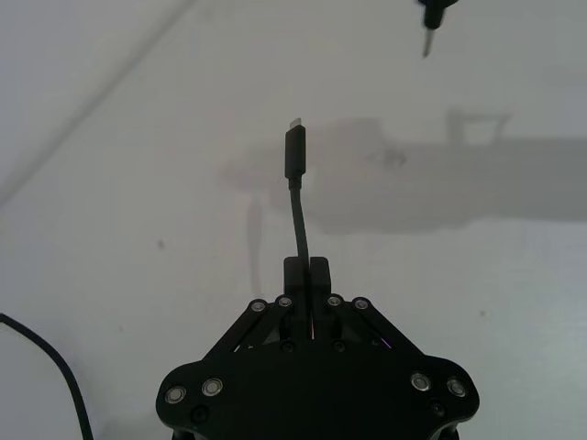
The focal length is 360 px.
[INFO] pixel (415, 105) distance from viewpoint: 11.2 inches
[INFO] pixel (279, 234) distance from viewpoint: 10.2 inches
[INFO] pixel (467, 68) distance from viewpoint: 11.6 inches
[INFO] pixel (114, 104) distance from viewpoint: 14.5 inches
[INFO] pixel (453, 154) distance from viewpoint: 10.1 inches
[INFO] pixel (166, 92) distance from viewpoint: 14.2 inches
